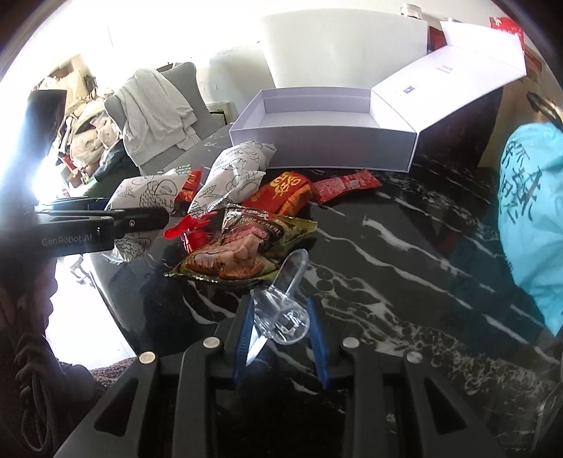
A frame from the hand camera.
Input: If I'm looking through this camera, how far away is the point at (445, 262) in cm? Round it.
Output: 15 cm or so.
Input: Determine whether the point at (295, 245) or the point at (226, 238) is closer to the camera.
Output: That would be the point at (226, 238).
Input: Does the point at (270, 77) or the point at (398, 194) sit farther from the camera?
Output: It would be the point at (270, 77).
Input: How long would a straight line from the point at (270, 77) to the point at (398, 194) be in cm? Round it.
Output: Around 73 cm, point to point.
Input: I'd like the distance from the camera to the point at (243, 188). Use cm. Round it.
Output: About 19 cm from the camera.
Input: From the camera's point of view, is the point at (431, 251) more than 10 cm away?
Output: yes
